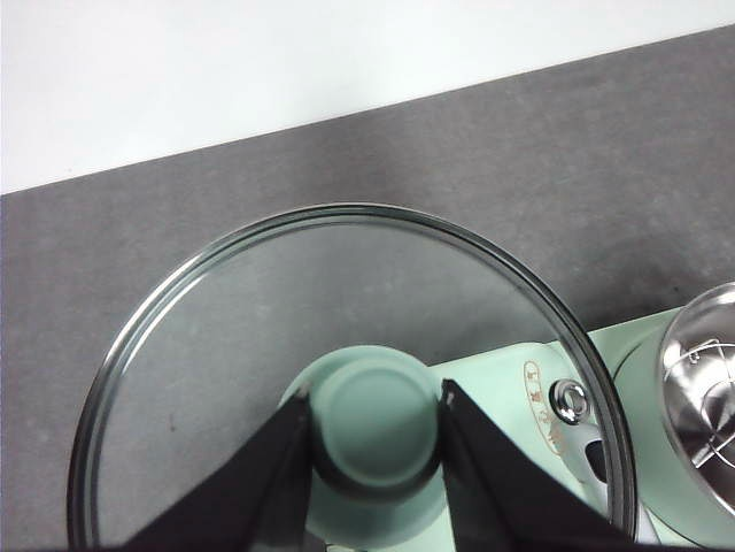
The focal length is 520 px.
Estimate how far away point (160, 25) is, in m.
0.445
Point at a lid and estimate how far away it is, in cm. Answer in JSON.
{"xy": [304, 284], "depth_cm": 46.2}
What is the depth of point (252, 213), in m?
0.525
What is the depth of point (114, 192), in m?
0.540
